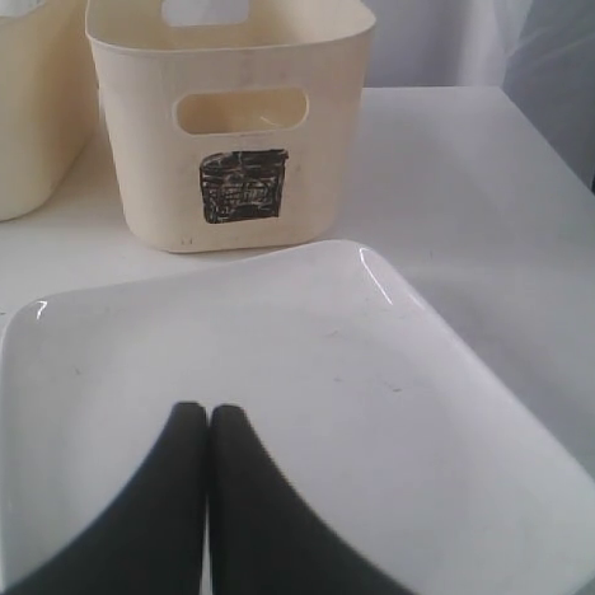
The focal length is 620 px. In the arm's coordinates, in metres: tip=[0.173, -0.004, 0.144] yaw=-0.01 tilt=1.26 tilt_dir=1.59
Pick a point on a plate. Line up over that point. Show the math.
Plate: at (337, 370)
Going straight down, the gripper lands: below the image
Offset right in the image ≈ 0.065 m
Offset up in the image ≈ 0.175 m
Image right, in the arm's axes = (cos(yaw), sin(yaw)) = (cos(-0.01), sin(-0.01)) = (1.000, -0.010)
Image up, in the arm's axes = (-sin(yaw), cos(yaw)) = (0.010, 1.000)
Move = offset right × image right + offset up × image up = 0.065 × (1.000, -0.010) + 0.175 × (0.010, 1.000) = (0.067, 0.174) m
New position = tip + move = (0.173, -0.004) + (0.067, 0.174) = (0.240, 0.170) m
Distance to move = √(0.067² + 0.174²) = 0.186 m
Lined up before moving (within 0.02 m)? 0.186 ≥ 0.02, so no
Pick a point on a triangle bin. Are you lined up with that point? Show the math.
Triangle bin: at (19, 139)
Going straight down, the gripper lands: below the image
Offset right in the image ≈ -0.148 m
Offset up in the image ≈ 0.364 m
Image right, in the arm's axes = (cos(yaw), sin(yaw)) = (cos(-0.01), sin(-0.01)) = (1.000, -0.010)
Image up, in the arm's axes = (-sin(yaw), cos(yaw)) = (0.010, 1.000)
Move = offset right × image right + offset up × image up = -0.148 × (1.000, -0.010) + 0.364 × (0.010, 1.000) = (-0.144, 0.365) m
New position = tip + move = (0.173, -0.004) + (-0.144, 0.365) = (0.029, 0.361) m
Distance to move = √((-0.144)² + 0.365²) = 0.392 m
Lined up (within 0.02 m)? 0.392 ≥ 0.02, so no
